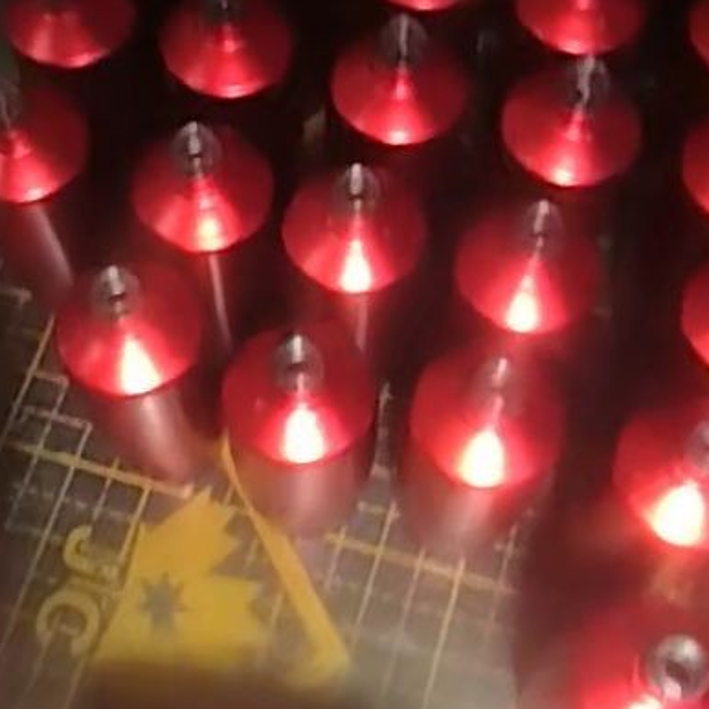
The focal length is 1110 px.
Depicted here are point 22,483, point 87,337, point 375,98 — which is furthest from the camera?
point 22,483

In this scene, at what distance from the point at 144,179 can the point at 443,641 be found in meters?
0.33

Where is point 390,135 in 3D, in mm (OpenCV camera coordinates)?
(20, -125, 649)

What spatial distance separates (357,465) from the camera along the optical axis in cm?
71.9

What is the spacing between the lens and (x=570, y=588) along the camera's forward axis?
678 millimetres

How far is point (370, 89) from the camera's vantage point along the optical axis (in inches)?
25.09

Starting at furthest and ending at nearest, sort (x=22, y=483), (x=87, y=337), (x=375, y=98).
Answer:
1. (x=22, y=483)
2. (x=375, y=98)
3. (x=87, y=337)

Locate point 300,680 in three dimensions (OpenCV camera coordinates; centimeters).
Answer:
(-3.4, 20.3, 68.1)

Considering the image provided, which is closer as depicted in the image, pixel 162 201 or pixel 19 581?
pixel 162 201

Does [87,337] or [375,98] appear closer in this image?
[87,337]

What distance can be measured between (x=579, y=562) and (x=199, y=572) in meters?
0.24

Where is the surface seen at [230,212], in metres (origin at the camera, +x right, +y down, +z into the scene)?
(-0.068, -0.077, 0.608)

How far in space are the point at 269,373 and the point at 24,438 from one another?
0.850 feet

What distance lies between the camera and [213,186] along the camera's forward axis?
23.90 inches

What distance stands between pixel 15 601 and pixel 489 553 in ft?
1.00

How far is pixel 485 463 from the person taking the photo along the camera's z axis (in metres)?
0.56

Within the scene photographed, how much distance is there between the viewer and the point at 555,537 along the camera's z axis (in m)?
0.70

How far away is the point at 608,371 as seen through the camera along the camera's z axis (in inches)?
30.38

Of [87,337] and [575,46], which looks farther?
[575,46]

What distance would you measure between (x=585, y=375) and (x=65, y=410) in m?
0.35

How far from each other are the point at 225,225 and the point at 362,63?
0.394 feet

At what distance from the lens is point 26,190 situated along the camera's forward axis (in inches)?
24.64

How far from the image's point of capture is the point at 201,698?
2.220 feet
